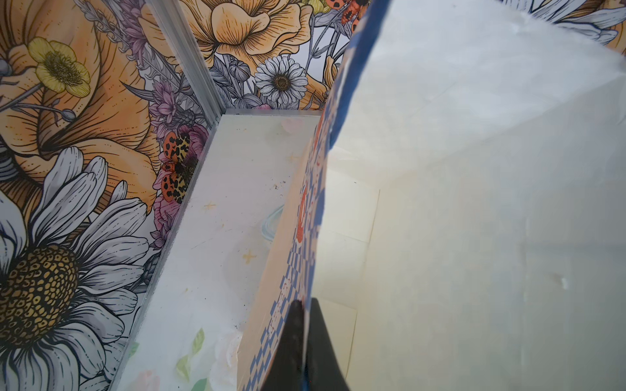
How far is the spot at pixel [167, 350] away from the spot at pixel [223, 221]? [millimetres]
Answer: Approx. 201 mm
how far away is the spot at pixel [206, 27] from the camera in this shot
[millimetres]
Answer: Approx. 449 mm
What depth does the camera see the spot at pixel [171, 300] at? [millimetres]
Answer: Approx. 368 mm
What's the camera's distance to the spot at pixel [137, 203]? [millimetres]
Answer: Approx. 391 mm
Could you tell me how far apart the spot at pixel [206, 27] and the spot at pixel [294, 72] really are? [millimetres]
Answer: Approx. 195 mm
what depth is the spot at pixel [223, 221] at
[millimetres]
Answer: Approx. 431 mm
